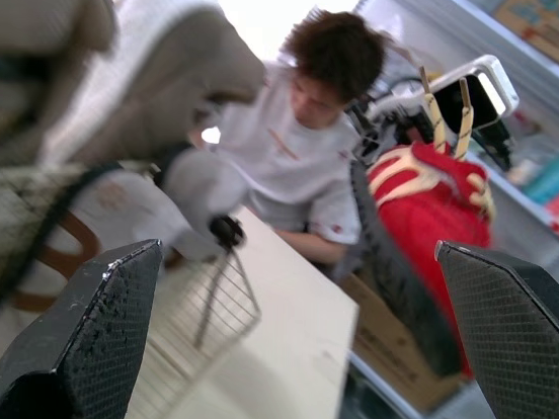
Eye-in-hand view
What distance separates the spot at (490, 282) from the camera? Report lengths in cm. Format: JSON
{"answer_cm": 8.2}
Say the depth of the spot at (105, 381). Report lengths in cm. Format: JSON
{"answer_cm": 6.7}
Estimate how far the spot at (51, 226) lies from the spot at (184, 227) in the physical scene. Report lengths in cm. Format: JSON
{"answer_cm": 7.9}
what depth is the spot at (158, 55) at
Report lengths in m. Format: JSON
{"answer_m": 0.267}
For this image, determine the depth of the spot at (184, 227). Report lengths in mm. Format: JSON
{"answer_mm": 253}
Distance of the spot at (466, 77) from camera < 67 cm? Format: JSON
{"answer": true}
